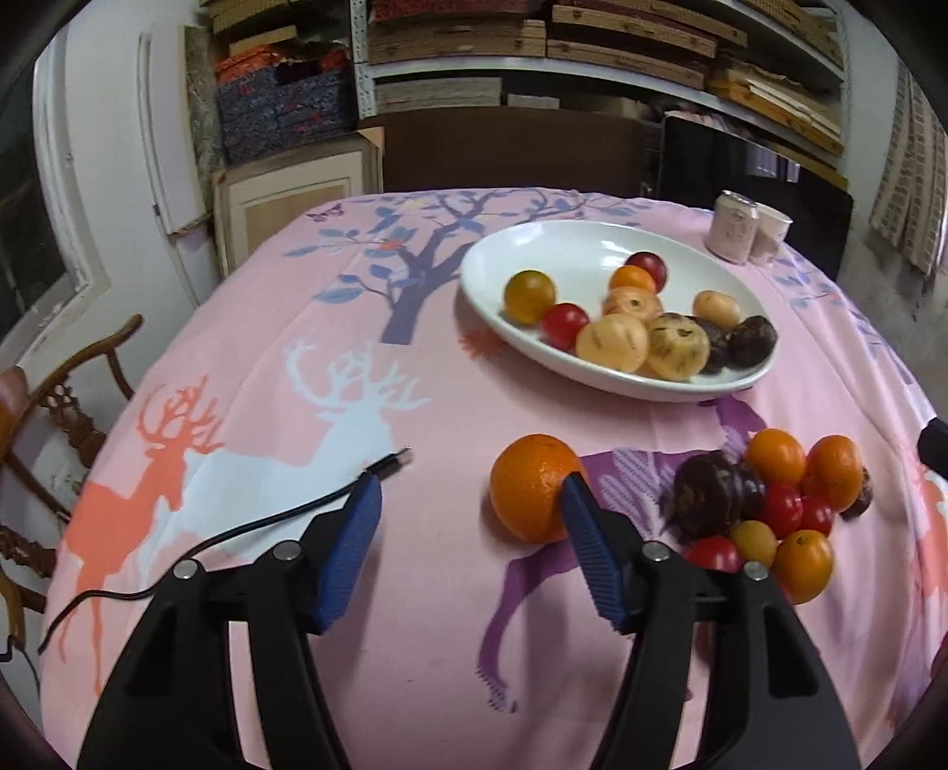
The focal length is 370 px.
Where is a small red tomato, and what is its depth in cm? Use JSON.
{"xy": [716, 552], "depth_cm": 11.4}
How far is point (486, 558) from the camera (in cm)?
14.4
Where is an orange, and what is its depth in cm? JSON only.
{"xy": [528, 474], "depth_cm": 12.8}
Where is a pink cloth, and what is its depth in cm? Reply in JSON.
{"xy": [343, 349], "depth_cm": 24.2}
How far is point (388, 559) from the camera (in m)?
0.143
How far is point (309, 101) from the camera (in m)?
0.863
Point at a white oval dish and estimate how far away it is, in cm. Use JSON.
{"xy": [577, 255], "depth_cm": 32.8}
